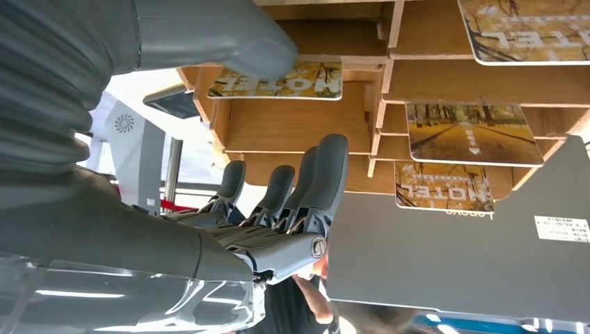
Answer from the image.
Q1. In this picture, how far from the camera is the hotel key card located at (x=281, y=83)?
A1. 14 centimetres

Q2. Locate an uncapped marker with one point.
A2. uncapped marker not found

